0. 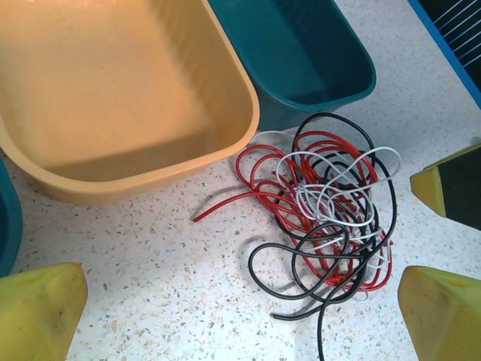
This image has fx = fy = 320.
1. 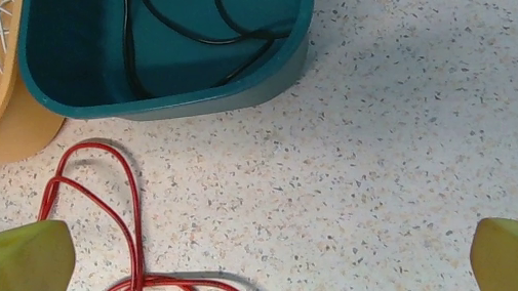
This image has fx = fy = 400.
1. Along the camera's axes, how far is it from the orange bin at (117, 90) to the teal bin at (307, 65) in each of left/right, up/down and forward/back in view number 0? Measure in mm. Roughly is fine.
Right 183 millimeters, up 59 millimeters, forward 119 millimeters.
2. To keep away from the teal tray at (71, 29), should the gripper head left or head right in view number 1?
Right.
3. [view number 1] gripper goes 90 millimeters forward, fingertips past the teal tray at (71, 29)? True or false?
False.
